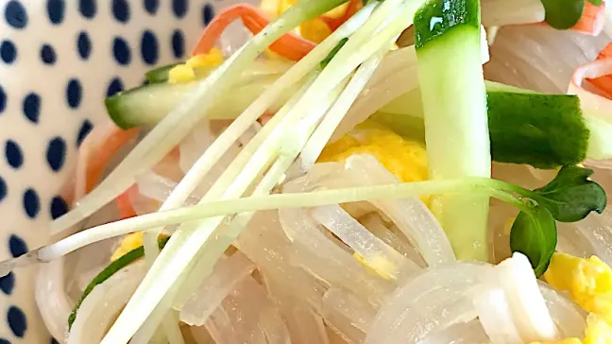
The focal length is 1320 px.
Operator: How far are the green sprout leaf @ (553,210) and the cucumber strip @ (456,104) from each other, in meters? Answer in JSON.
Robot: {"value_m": 0.017}
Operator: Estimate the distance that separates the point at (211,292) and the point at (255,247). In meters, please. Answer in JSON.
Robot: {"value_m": 0.008}
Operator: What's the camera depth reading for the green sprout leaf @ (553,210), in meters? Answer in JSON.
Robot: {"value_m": 0.151}
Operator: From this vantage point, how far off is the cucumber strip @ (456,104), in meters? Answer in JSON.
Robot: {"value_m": 0.153}
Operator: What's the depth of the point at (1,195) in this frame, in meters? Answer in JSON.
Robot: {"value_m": 0.170}
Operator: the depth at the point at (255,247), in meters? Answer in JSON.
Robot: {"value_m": 0.159}
